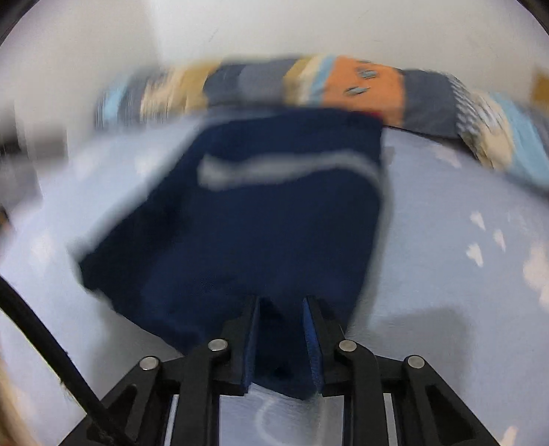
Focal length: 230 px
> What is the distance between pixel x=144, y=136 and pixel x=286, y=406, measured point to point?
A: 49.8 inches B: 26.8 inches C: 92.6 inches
B
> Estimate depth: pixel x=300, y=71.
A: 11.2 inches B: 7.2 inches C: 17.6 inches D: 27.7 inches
C
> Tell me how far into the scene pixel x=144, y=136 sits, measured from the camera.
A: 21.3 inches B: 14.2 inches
A
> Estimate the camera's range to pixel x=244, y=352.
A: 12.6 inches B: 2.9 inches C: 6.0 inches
B
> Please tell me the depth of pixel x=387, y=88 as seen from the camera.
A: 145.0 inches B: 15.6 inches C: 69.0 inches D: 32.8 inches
B
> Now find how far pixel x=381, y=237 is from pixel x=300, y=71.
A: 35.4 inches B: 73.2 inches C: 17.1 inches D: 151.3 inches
C
